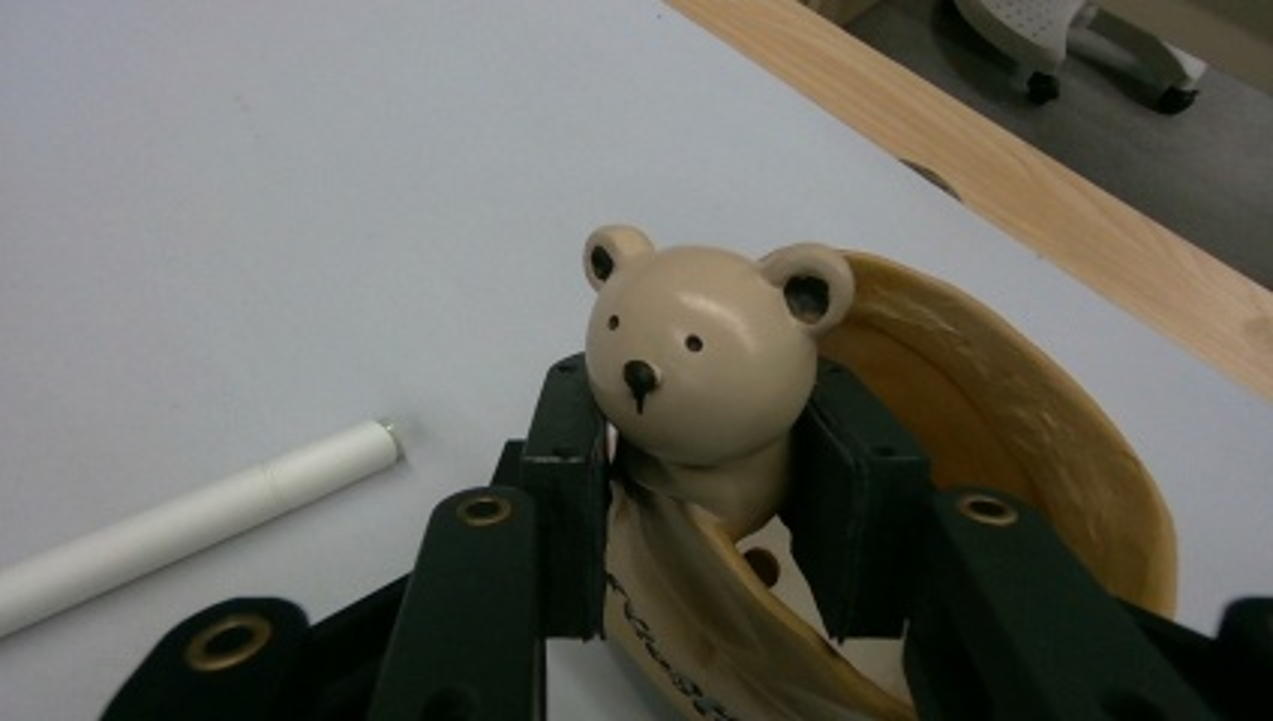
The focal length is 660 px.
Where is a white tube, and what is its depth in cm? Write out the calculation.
Pixel: (133, 548)
Opposite edges: (181, 498), (203, 548)
Span in the image = sqrt((203 - 181)**2 + (548 - 498)**2) = 55 px
Physical span ~ 1.2 cm
Depth = focal length * physical span / span in the image = 660 * 1.2 / 55 = 14.4 cm
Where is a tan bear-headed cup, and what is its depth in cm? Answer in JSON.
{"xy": [713, 325], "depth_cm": 7.2}
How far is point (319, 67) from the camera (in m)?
0.235
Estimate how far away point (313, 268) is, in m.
0.189
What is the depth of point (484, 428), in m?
0.171
